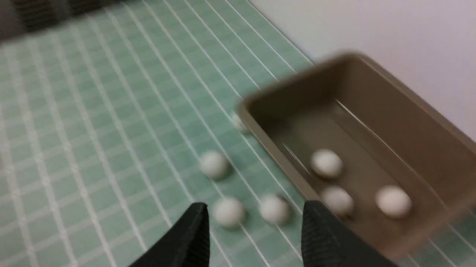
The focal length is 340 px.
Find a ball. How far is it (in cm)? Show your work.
Position in the image: (392, 198)
Opposite edges: (383, 212), (404, 191)
Apparent size = sqrt((404 - 383)^2 + (212 - 191)^2) = 30 px
Physical size: about 4.0 cm
Depth = focal length * physical size / apparent size = 340 * 4.0 / 30 = 45.3 cm
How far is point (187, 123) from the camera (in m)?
0.53
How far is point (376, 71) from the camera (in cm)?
47.9
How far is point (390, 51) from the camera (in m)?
0.47
